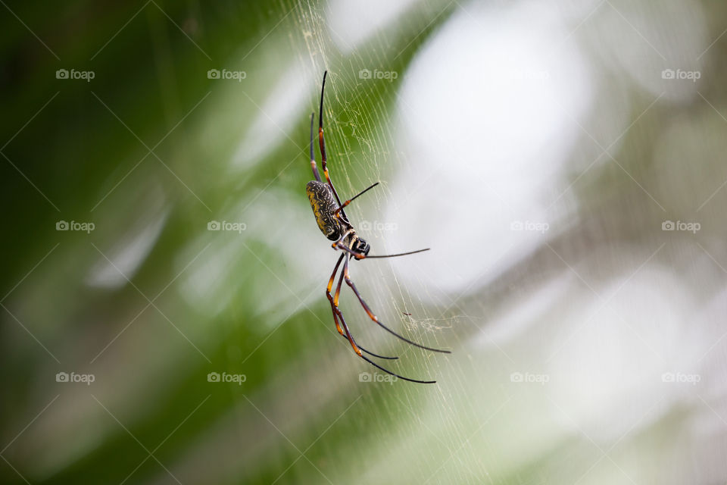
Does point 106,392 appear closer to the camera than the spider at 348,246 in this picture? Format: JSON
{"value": false}

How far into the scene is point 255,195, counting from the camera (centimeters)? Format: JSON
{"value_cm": 24.0}

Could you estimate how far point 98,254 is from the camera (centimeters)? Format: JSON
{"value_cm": 25.5}

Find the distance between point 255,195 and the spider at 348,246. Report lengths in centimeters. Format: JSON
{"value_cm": 6.4}

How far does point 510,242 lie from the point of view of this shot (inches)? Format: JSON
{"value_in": 9.6}

